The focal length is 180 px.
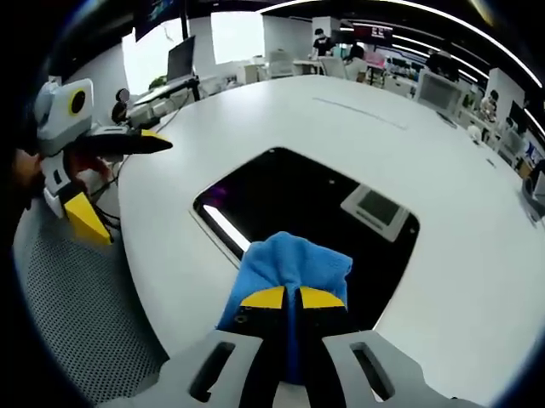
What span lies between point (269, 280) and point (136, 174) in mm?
343

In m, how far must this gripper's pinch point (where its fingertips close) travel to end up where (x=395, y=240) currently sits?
0.104

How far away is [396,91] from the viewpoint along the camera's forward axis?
5.737 feet

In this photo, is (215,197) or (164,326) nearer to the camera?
(164,326)

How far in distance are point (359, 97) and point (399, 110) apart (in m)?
0.156

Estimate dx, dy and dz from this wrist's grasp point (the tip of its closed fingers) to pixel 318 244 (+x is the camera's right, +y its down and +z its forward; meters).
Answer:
(0.020, -0.023, 0.029)

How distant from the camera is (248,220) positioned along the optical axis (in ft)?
0.585

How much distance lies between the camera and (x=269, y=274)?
0.416 feet

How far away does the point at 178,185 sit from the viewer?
23.0 centimetres

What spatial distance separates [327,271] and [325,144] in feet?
0.730

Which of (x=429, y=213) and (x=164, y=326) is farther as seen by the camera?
(x=429, y=213)

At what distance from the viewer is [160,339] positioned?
0.099 metres

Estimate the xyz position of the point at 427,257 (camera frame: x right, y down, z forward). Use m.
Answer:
(0.151, 0.052, 0.139)

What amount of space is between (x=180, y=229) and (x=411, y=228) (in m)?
0.255

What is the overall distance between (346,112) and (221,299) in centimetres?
46.6

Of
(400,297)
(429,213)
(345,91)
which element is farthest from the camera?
(345,91)

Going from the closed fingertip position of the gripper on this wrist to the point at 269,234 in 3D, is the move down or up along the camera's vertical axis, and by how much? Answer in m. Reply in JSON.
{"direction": "up", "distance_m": 0.031}

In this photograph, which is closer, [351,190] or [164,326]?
[164,326]

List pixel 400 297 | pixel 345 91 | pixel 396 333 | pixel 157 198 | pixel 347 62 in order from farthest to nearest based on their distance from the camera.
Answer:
1. pixel 347 62
2. pixel 345 91
3. pixel 157 198
4. pixel 400 297
5. pixel 396 333

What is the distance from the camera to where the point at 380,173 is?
22.7cm

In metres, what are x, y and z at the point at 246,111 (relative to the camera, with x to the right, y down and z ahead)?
(-0.098, -0.254, 0.416)

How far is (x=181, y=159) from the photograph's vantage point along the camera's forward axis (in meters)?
0.279

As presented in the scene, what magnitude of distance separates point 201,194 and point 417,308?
0.874ft

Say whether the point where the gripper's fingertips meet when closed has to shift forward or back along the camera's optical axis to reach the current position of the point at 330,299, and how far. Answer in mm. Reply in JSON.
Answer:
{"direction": "back", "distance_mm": 37}

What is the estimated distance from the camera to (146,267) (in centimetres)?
14.6

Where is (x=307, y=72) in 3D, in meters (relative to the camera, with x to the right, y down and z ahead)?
(0.572, -3.267, 3.390)

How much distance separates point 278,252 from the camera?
129 mm
